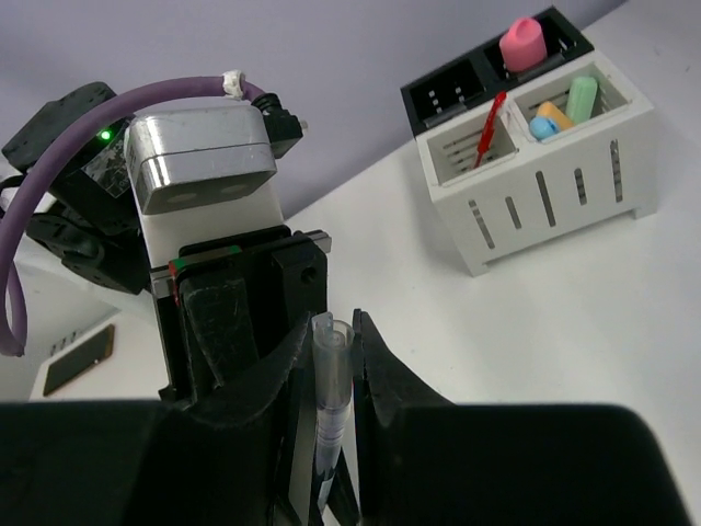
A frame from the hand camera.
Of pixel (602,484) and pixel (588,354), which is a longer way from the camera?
pixel (588,354)
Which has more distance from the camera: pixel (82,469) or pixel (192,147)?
pixel (192,147)
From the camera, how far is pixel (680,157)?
44.0 cm
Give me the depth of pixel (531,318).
42.2 cm
